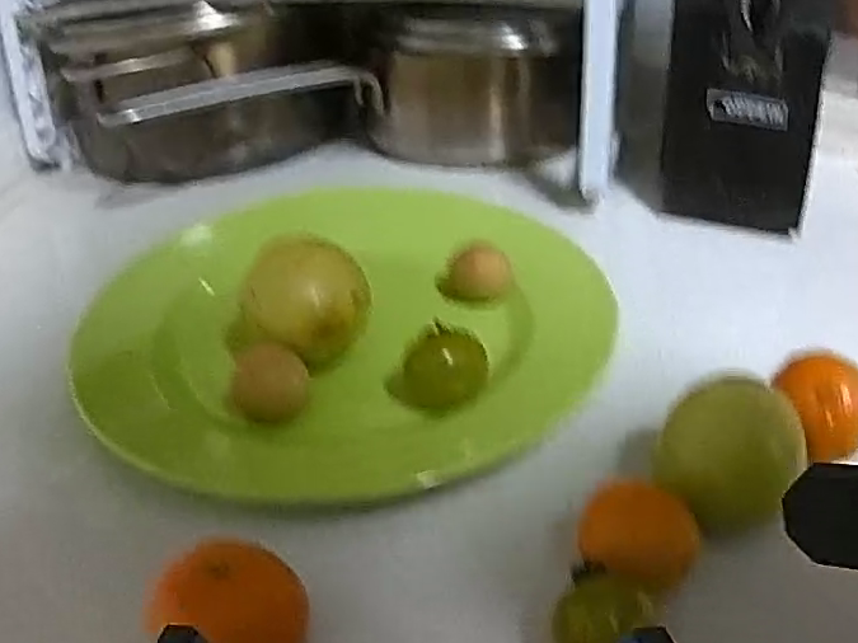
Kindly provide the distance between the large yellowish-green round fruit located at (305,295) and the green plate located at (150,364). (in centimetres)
7.4 centimetres
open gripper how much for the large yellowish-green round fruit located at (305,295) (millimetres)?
47 millimetres
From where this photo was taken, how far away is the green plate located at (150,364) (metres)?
0.300 metres
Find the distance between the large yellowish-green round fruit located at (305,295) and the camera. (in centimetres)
27.5 centimetres
